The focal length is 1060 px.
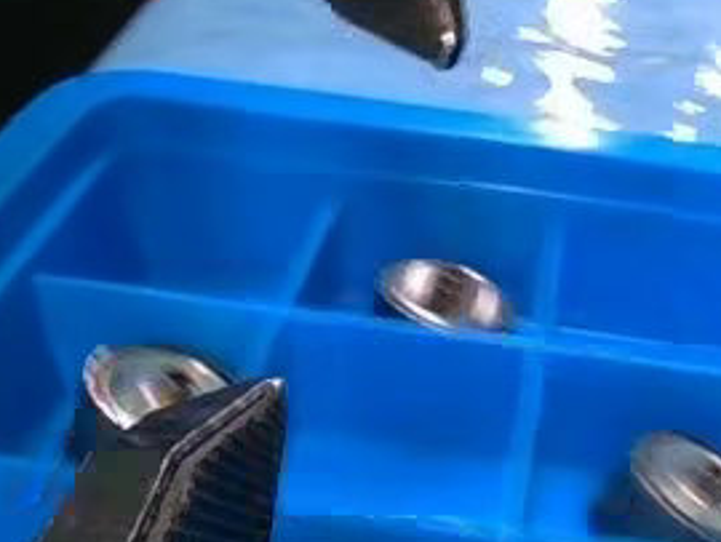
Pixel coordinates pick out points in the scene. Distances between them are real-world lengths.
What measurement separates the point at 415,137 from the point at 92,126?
73 millimetres

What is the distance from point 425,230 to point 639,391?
0.07m

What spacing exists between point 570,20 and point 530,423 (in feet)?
0.92

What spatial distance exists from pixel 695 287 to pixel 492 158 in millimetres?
56

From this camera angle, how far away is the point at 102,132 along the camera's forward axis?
249mm

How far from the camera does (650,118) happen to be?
0.37 metres

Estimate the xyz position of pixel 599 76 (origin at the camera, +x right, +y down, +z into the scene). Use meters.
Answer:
(0.092, -0.075, 0.397)

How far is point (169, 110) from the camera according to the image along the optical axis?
0.25 metres

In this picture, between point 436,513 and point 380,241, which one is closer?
point 436,513

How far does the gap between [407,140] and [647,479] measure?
94mm

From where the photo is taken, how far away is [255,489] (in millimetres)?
94

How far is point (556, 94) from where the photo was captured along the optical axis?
15.09 inches

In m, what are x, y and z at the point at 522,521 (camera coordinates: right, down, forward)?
(0.029, 0.045, 0.185)

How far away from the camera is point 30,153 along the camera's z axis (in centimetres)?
23.3

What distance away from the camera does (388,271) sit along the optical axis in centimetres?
24.2

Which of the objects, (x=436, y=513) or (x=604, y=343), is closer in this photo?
(x=436, y=513)

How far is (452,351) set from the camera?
207 mm

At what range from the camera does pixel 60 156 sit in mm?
237

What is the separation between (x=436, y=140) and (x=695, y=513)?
0.10m

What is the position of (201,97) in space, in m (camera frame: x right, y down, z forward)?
(-0.035, -0.039, 0.246)
